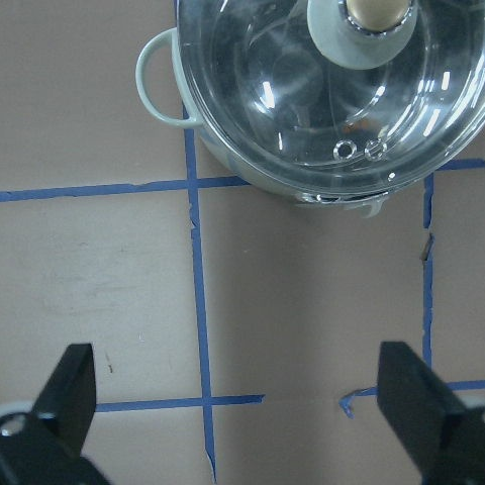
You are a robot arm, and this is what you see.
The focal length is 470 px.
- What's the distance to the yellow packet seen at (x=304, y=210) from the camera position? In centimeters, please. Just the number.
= No yellow packet in view
- vertical offset, wrist-cam image, gripper line to the pot seen at (x=324, y=91)
In centimeters, please. Just the number. Count down as positive.
= -11.4
